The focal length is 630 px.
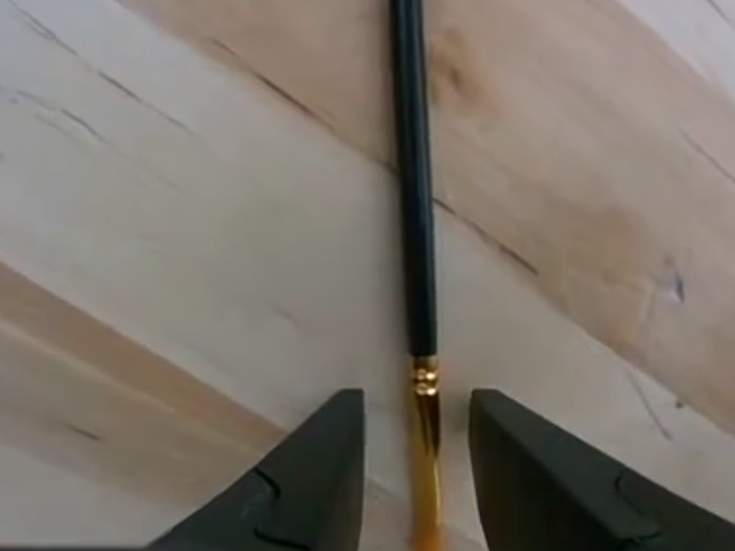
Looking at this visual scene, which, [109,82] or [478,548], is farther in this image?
[478,548]

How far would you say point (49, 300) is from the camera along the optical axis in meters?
0.097

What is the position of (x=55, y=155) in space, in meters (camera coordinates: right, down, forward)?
(-0.046, -0.018, 0.092)

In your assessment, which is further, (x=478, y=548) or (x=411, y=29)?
(x=478, y=548)

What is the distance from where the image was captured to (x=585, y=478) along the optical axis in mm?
71

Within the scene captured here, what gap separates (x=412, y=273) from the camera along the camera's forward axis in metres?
0.099

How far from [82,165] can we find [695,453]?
0.377ft

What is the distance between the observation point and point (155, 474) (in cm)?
10.5

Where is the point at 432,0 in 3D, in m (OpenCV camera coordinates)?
(0.009, -0.039, 0.092)

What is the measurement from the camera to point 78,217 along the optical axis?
95 mm

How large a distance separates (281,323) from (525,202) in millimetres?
43

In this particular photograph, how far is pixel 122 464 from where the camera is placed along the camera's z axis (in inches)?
4.11

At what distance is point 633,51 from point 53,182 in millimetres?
89

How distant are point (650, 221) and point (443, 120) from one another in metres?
0.038

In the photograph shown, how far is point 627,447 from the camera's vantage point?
4.38 inches

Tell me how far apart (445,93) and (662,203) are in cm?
3.9

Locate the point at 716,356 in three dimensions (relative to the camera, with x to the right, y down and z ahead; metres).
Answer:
(0.061, 0.014, 0.108)

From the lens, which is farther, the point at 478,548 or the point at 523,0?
the point at 478,548

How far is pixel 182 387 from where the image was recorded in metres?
0.102

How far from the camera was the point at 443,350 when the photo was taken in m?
0.104

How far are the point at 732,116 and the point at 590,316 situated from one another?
38 millimetres
